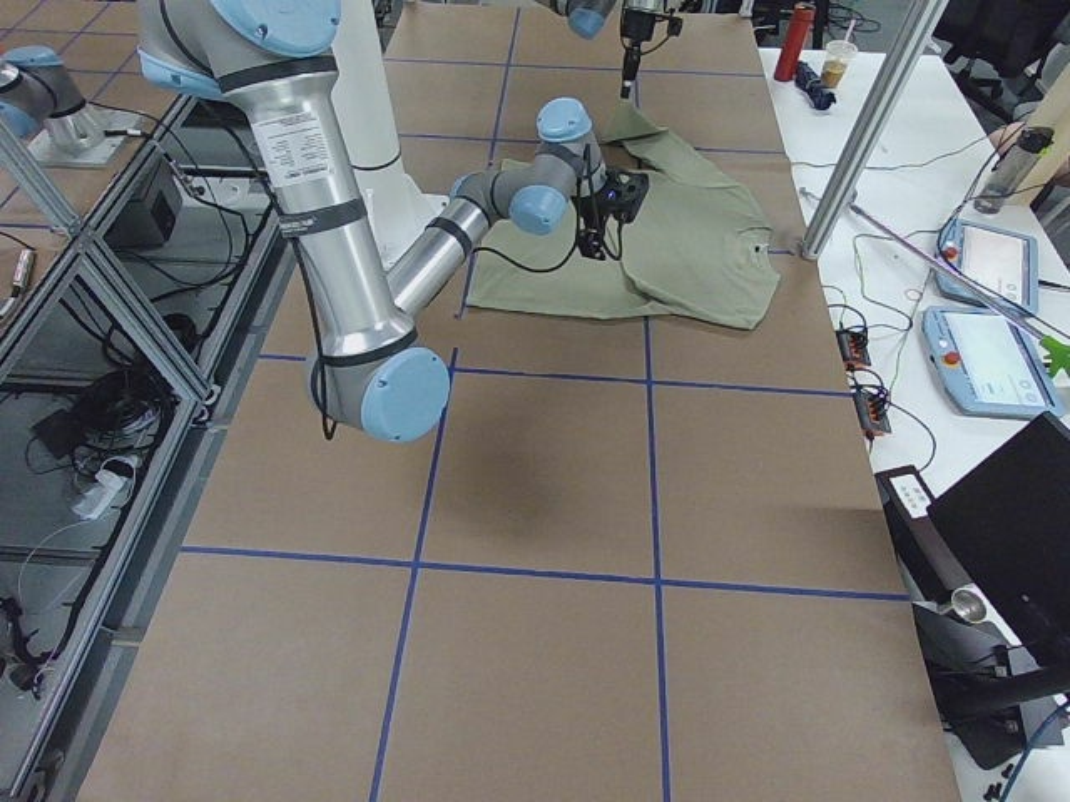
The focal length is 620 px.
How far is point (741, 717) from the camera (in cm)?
89.2
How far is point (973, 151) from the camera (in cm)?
185.9
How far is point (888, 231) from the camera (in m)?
1.647
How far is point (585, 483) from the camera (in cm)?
110.5
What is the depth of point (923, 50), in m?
1.025
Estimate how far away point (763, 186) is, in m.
1.597
